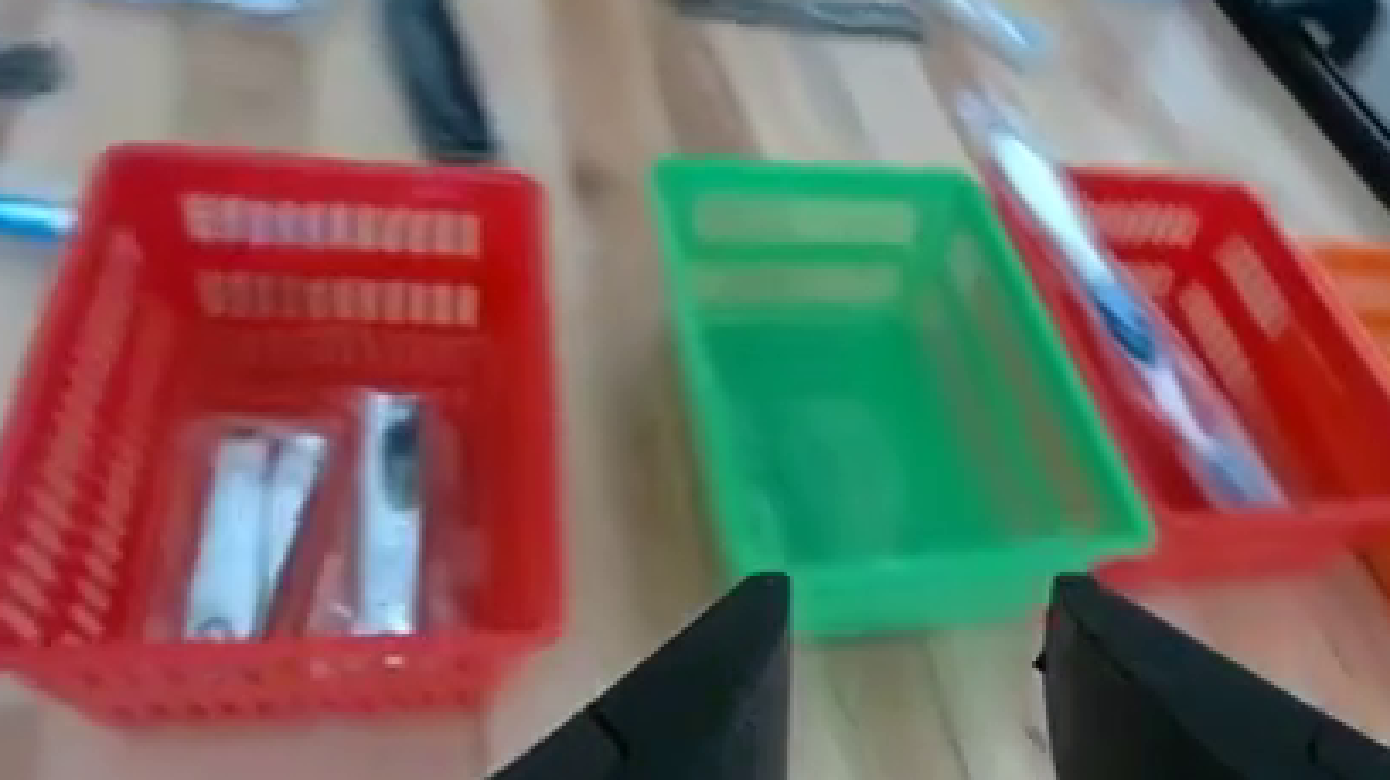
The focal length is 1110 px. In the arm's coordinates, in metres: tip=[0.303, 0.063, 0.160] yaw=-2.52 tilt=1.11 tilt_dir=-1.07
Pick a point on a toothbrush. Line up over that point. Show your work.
Toothbrush: pixel (1108, 291)
Going straight down, the gripper lands: below the picture
Offset right in the picture: about 0.120 m
Offset up in the picture: about 0.223 m
Picture right, in the arm's axes = (cos(yaw), sin(yaw)) = (cos(-2.52), sin(-2.52)) = (-0.813, -0.582)
Picture up, in the arm's axes = (-sin(yaw), cos(yaw)) = (0.582, -0.813)
Move = offset right * picture right + offset up * picture up = 0.120 * (-0.813, -0.582) + 0.223 * (0.582, -0.813) = (0.032, -0.251) m
Goal = tip + move = (0.303, 0.063) + (0.032, -0.251) = (0.335, -0.188) m
Distance to move = sqrt(0.032^2 + (-0.251)^2) = 0.253 m
Lined up to begin with (within 0.02 m)? 0.253 >= 0.02, so no
